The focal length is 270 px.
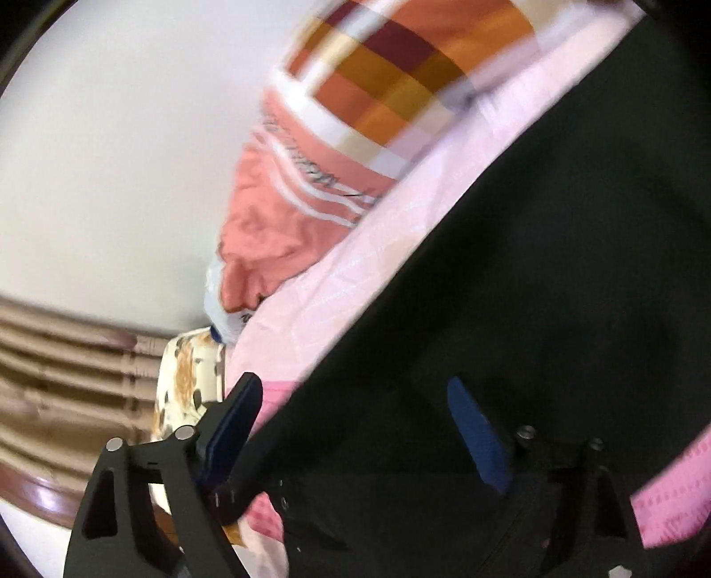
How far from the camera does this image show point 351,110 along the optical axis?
0.169 meters

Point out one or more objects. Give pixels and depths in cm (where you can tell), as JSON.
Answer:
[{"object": "wooden headboard", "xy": [67, 378]}, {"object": "pants", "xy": [533, 267], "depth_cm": 14.4}]

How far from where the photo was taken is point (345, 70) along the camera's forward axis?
0.481ft

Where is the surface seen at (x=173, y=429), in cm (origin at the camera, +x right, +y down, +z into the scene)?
(-53.8, 38.3, 61.9)

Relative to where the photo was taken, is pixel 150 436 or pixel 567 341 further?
pixel 150 436

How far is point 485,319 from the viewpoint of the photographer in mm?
161

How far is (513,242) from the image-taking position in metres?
0.153

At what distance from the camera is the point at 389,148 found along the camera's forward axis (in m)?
0.187

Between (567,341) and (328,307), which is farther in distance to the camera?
(328,307)

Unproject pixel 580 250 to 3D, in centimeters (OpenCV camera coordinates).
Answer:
(13.5, -3.0, 12.0)

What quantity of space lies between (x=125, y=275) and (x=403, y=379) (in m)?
0.753

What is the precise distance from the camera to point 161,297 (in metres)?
0.682

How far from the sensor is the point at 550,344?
0.420 feet

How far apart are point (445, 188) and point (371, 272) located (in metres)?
0.110

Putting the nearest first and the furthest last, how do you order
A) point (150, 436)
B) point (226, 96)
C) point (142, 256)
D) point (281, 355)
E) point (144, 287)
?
point (226, 96) < point (281, 355) < point (142, 256) < point (144, 287) < point (150, 436)

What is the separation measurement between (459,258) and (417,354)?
2.74 inches

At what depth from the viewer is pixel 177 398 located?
2.135ft
